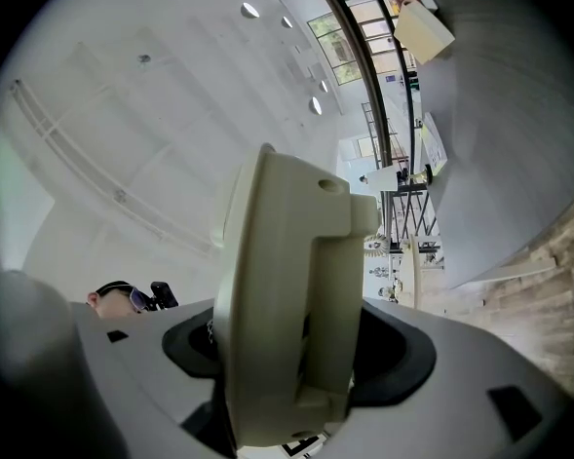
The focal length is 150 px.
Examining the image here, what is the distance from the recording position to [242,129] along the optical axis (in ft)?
9.95

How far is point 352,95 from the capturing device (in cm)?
465.5

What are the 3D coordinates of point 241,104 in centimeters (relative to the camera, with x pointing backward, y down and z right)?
(-287.9, -307.1, -117.2)

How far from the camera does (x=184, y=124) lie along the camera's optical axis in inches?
79.64

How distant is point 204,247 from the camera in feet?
7.09

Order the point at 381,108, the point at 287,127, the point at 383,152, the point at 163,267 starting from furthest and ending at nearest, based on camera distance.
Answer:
1. the point at 287,127
2. the point at 163,267
3. the point at 383,152
4. the point at 381,108

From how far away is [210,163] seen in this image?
2.50m

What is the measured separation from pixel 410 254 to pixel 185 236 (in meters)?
2.93

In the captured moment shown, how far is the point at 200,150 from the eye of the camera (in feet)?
7.61

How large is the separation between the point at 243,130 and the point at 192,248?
290.0 centimetres

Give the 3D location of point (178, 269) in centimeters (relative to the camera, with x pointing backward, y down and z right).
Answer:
(-180.5, 57.2, -154.7)

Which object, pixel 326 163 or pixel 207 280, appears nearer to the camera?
pixel 207 280

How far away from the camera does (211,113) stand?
7.966 ft

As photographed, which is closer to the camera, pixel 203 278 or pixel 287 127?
pixel 203 278

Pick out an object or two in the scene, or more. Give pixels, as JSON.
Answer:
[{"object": "telephone", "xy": [284, 300]}]

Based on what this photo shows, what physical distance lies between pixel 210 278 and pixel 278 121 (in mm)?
4441

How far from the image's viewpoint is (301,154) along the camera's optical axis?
4643mm

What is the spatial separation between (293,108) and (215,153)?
3407mm
